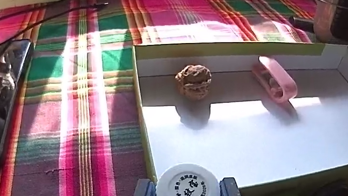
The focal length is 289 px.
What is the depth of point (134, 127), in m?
0.222
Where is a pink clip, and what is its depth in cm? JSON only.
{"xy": [275, 82], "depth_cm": 26.0}
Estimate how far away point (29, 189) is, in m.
0.173
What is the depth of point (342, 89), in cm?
28.6
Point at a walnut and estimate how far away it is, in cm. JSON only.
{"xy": [193, 77], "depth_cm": 23.2}
